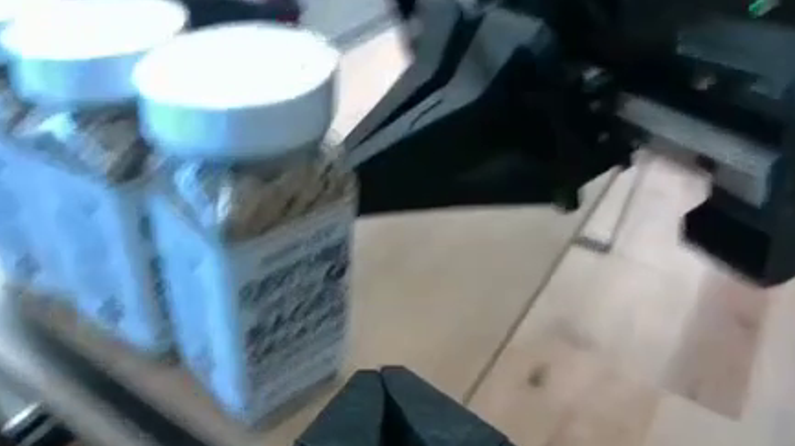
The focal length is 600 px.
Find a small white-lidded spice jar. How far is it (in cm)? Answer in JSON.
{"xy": [252, 202], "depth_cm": 13.3}
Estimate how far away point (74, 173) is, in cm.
16.1
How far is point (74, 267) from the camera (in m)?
0.192
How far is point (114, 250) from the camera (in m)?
0.172
